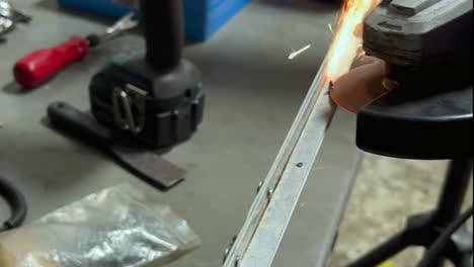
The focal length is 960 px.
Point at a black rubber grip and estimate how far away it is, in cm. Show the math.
Pixel: (78, 124)
Endpoints: (48, 107), (111, 142)
Span in the image = √((111 - 48)² + (142 - 107)²) = 72 px
Actual span ≈ 7.3 cm
Distance = focal length · actual span / span in the image = 960 · 7.3 / 72 = 97.3 cm
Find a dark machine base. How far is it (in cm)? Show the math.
Pixel: (151, 102)
Endpoints: (90, 90), (203, 111)
Span in the image = √((203 - 90)² + (111 - 90)²) = 115 px
Actual span ≈ 11.2 cm
Distance = focal length · actual span / span in the image = 960 · 11.2 / 115 = 93.5 cm
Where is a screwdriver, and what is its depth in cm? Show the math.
Pixel: (64, 55)
Endpoints: (15, 79), (135, 19)
Span in the image = √((135 - 15)² + (79 - 19)²) = 134 px
Actual span ≈ 14.4 cm
Distance = focal length · actual span / span in the image = 960 · 14.4 / 134 = 103.2 cm
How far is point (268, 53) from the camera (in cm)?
109.7
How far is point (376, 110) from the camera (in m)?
0.709
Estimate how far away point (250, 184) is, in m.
0.914
